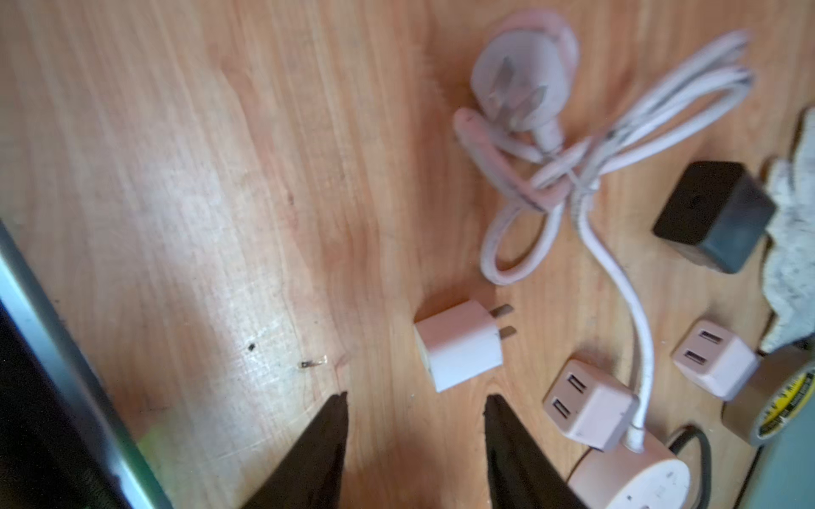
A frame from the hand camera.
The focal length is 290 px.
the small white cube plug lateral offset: 0.8 inches to the right
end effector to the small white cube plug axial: 1.3 inches
